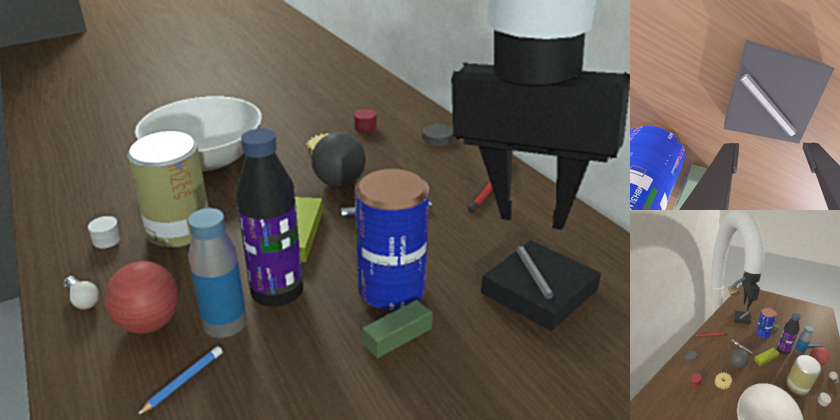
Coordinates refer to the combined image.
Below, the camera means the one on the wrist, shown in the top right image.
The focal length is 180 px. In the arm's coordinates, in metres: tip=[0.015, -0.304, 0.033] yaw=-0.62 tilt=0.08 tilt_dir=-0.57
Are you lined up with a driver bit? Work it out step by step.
Driver bit: at (767, 104)
Going straight down, the gripper lands at: (760, 104)
Gap right in the image ≈ 0.005 m
Gap up in the image ≈ 0.003 m
Image right, in the arm's axes = (cos(yaw), sin(yaw)) = (cos(-0.62), sin(-0.62)) = (0.814, -0.581)
Image up, in the arm's axes = (-sin(yaw), cos(yaw)) = (0.581, 0.814)
Move = gap right × image right + gap up × image up = 0.005 × (0.814, -0.581) + 0.003 × (0.581, 0.814) = (0.006, 0.000) m
Target = tip + move = (0.015, -0.304) + (0.006, 0.000) = (0.021, -0.304) m
Distance to move = √(0.006² + 0.000²) = 0.006 m
Lined up (within 0.02 m)? 0.006 < 0.02, so yes
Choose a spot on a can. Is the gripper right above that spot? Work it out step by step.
Can: at (630, 174)
Going straight down, the gripper lands at: (760, 104)
Gap right in the image ≈ -0.096 m
Gap up in the image ≈ -0.031 m
Image right, in the arm's axes = (cos(yaw), sin(yaw)) = (cos(-0.62), sin(-0.62)) = (0.814, -0.581)
Image up, in the arm's axes = (-sin(yaw), cos(yaw)) = (0.581, 0.814)
Move = gap right × image right + gap up × image up = -0.096 × (0.814, -0.581) + (-0.031) × (0.581, 0.814) = (-0.096, 0.031) m
Target = tip + move = (0.015, -0.304) + (-0.096, 0.031) = (-0.081, -0.273) m
Distance to move = √((-0.096)² + 0.031²) = 0.101 m
Lined up (within 0.02 m)? 0.101 ≥ 0.02, so no
